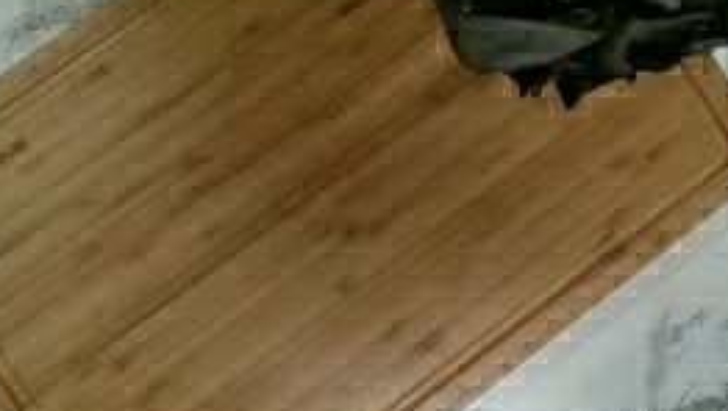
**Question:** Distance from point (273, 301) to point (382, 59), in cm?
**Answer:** About 14.5 cm

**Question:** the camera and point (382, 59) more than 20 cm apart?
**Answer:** Yep

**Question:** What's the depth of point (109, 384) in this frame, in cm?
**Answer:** About 44.6 cm

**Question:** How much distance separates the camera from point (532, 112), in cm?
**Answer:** About 46.6 cm

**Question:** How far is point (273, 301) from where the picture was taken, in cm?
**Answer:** About 45.0 cm

